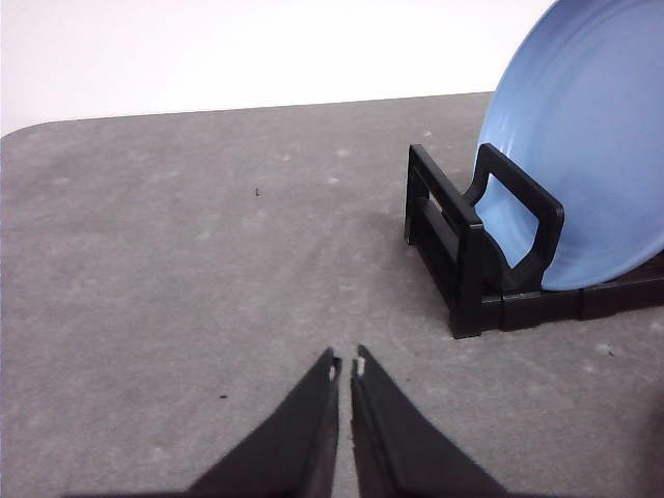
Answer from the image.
Is the blue plate located at column 591, row 157 at less than 40 cm from the camera? Answer yes or no.
yes
What's farther from the viewpoint: pixel column 10, row 335 or pixel column 81, row 440?
pixel column 10, row 335
Estimate how far pixel column 81, row 440 lies from the blue plate located at column 591, row 157 in the physical scene. Measure in centimetres. Roughly is fine.
34 cm
please estimate depth for pixel column 552, row 54
Measure in centimetres. Roughly is fine.
34 cm
I want to know how far pixel column 91, row 304 is from the camera. Measure in centimetres. Roughly is fine.
33 cm
Work out how far pixel column 252, row 429 is from pixel column 91, row 304. Measure in centimetres. Roughly is fine.
16 cm
I'd like the distance from the camera to pixel column 494, row 315. Measure in centimetres. Roughly is fine.
29 cm
Range to pixel column 332, row 436? Measure in centimetres. Roughly is fine.
10 cm
